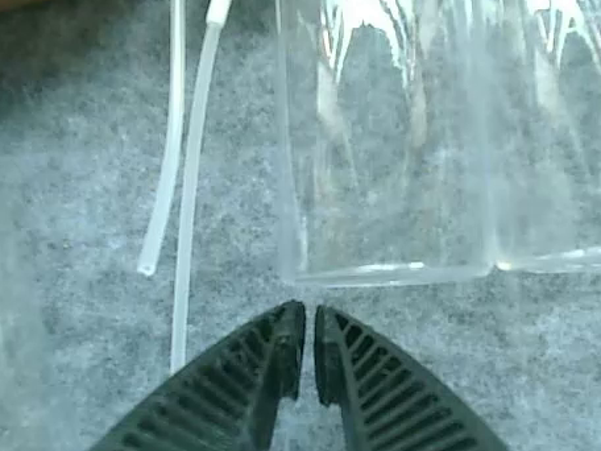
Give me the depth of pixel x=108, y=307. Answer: 14.3 centimeters.
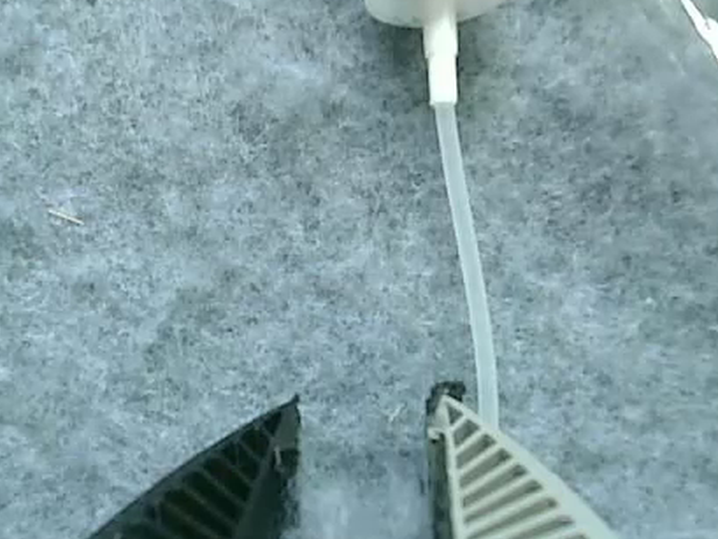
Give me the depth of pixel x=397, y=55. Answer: 13.6 centimeters.
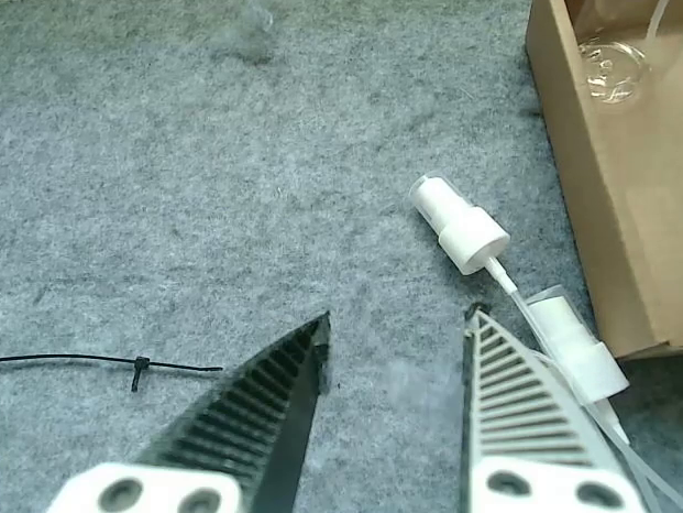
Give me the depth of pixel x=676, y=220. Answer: 19.7 centimeters.
